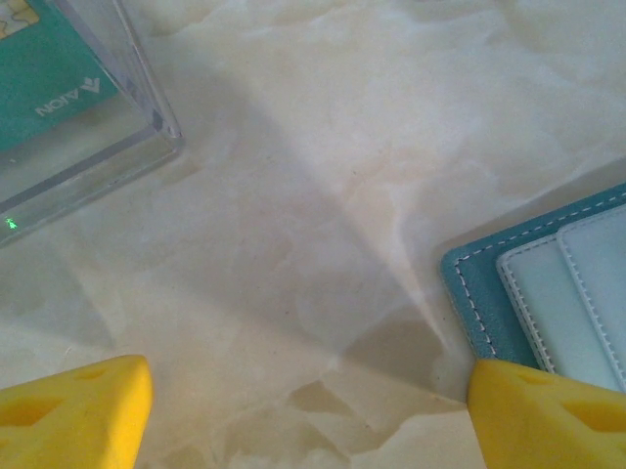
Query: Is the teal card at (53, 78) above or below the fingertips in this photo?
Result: above
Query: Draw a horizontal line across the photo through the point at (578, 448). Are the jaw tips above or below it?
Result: above
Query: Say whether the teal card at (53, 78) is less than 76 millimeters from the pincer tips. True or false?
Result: false
